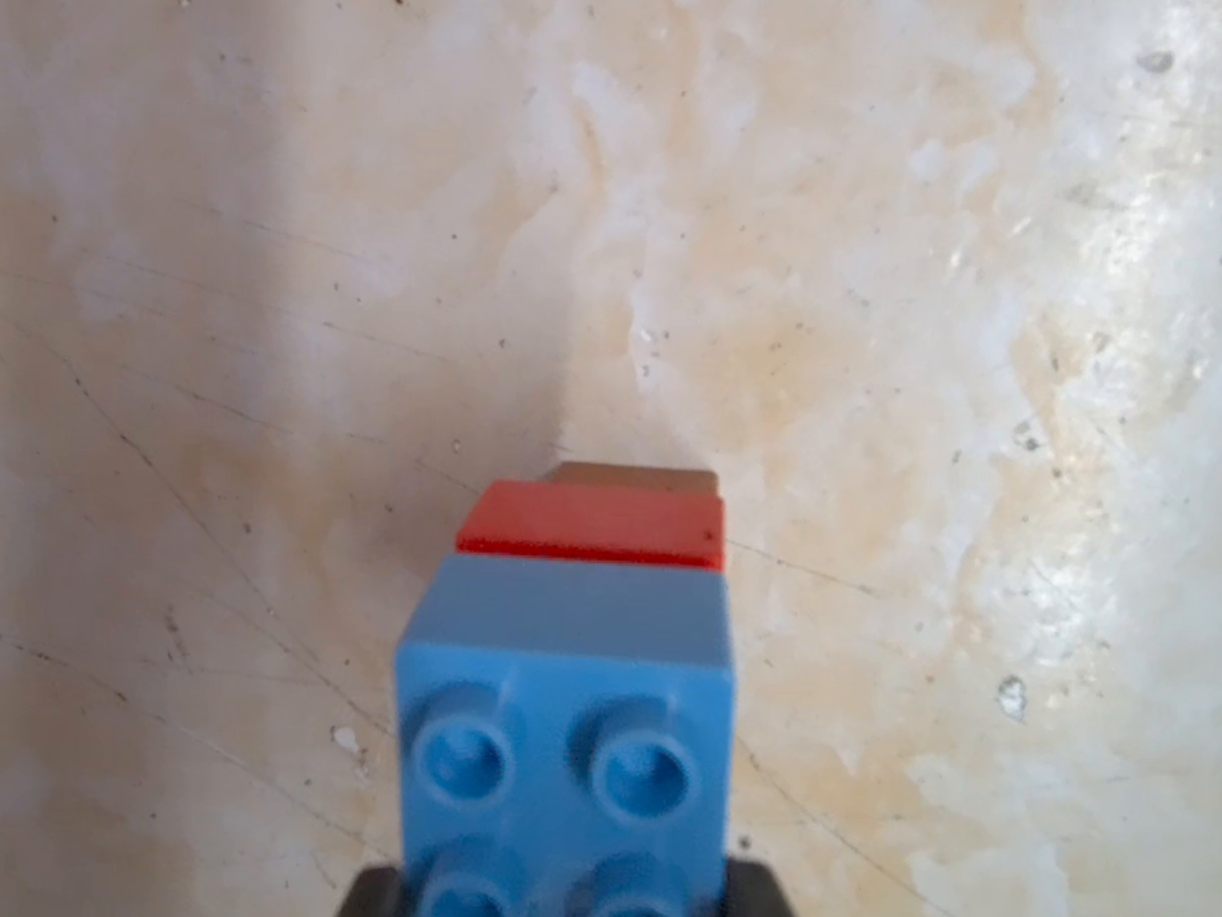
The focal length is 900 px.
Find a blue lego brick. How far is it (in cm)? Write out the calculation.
Location: (564, 662)
Endpoints: (411, 881), (720, 890)
Size in pixels = √((720 - 411)² + (890 - 881)²) = 309 px
True size ≈ 2.8 cm
Depth = focal length · true size / size in pixels = 900 · 2.8 / 309 = 8.2 cm
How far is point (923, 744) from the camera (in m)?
0.18
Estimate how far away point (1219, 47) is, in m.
0.15
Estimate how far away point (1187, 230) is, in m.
0.15
